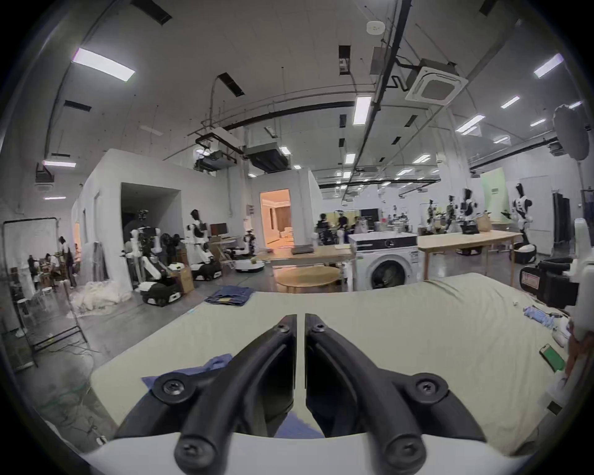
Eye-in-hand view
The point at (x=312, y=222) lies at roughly 646 cm from the camera.
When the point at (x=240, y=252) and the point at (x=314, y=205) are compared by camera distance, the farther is the point at (x=314, y=205).
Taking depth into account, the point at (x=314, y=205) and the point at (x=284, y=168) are 183 cm apart.
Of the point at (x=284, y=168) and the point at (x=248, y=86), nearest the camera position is the point at (x=248, y=86).
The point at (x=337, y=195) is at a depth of 788 cm.
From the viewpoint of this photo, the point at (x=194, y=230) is 332 cm away.
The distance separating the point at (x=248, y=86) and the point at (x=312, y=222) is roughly 512 cm.
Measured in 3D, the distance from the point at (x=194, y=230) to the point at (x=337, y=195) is 636 cm.
